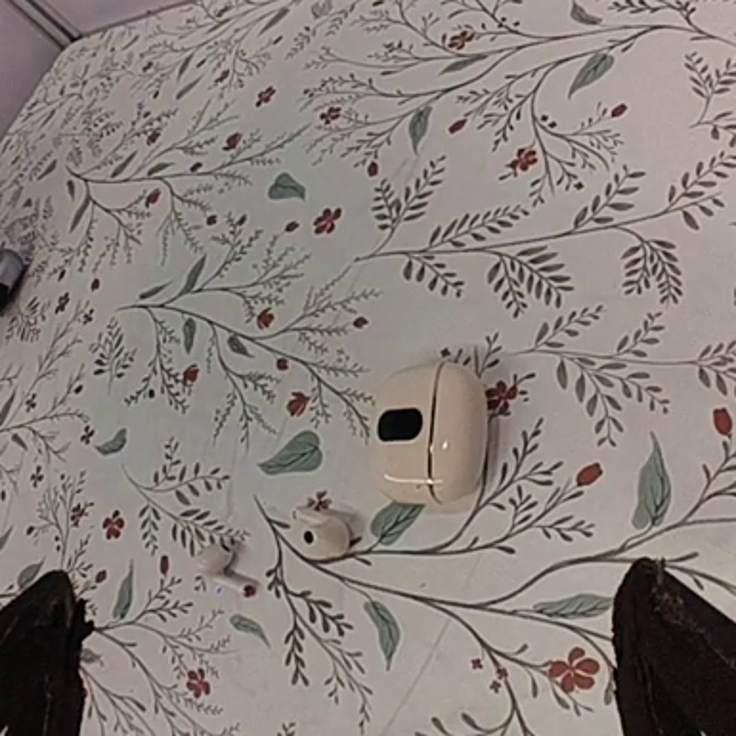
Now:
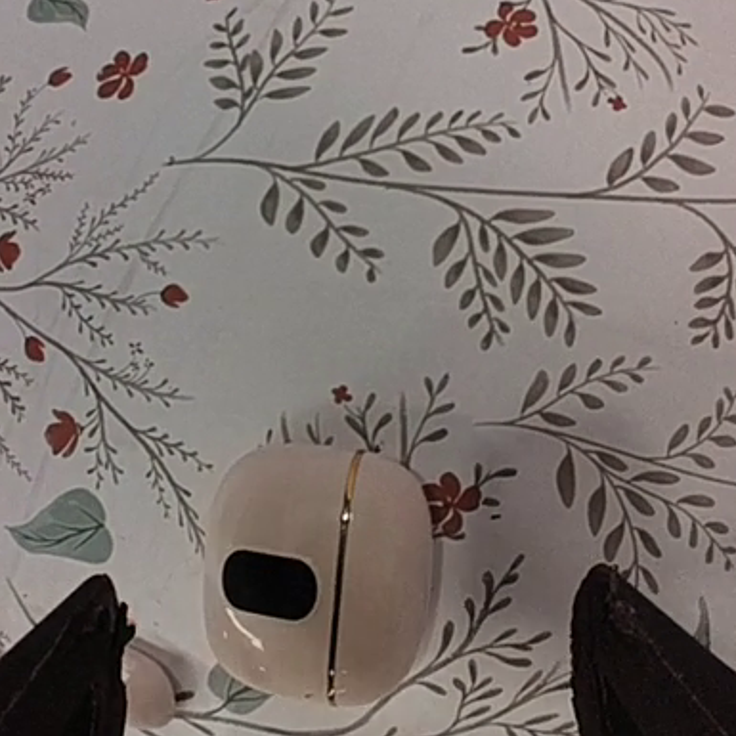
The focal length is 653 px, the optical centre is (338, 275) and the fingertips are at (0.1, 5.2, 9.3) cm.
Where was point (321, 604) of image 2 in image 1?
[424, 426]
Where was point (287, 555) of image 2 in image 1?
[408, 407]
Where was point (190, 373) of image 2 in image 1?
[368, 358]
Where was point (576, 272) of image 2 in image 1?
[560, 272]
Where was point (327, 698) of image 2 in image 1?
[430, 488]
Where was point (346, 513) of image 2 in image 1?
[437, 382]
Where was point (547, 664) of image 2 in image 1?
[562, 482]
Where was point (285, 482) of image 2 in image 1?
[410, 380]
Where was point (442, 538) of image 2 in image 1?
[498, 416]
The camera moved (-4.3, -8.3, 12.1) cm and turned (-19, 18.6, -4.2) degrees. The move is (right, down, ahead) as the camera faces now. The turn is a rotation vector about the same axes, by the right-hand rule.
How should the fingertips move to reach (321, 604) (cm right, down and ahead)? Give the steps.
Same point in image 1: (424, 426)
Lens distortion: significant, but it mostly cancels in the depth
Corrected for the turn = (424, 426) rotated by (19, -18.6, 4.2) degrees = (205, 203)
Shift in y = 203 - 604 = -401 px
Pixels from centre = 203 - 275 = -72 px
Depth = (focal length × move down - pixels from centre × move ahead) / shift = (653 × (-8.3) - (-72) × 12.1) / (-401) = (-5419.9 - (-871.2)) / (-401) = -4548.7 / (-401) = 11.3 cm
Right of the camera ≈ -0.3 cm
Down from the camera ≈ 6.2 cm
Offset = (right, down, depth) - fingertips = (-0.3, 6.2, 11.3) - (0.1, 5.2, 9.3) = (-0.4, 1.0, 2.0) cm
Between the fingers? maybe
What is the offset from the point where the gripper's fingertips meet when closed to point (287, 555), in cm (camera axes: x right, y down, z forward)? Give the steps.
Same point in image 1: (408, 407)
Lens distortion: significant, but it mostly cancels in the depth
Corrected for the turn = (408, 407) rotated by (19, -18.6, 4.2) degrees = (190, 184)
Shift in y = 184 - 555 = -371 px
Pixels from centre = 184 - 275 = -91 px
Depth = (focal length × move down - pixels from centre × move ahead) / shift = (653 × (-8.3) - (-91) × 12.1) / (-371) = (-5419.9 - (-1101.1)) / (-371) = -4318.8 / (-371) = 11.6 cm
Right of the camera ≈ -1.0 cm
Down from the camera ≈ 5.3 cm
Offset = (right, down, depth) - fingertips = (-1.0, 5.3, 11.6) - (0.1, 5.2, 9.3) = (-1.1, 0.1, 2.3) cm
Between the fingers? no
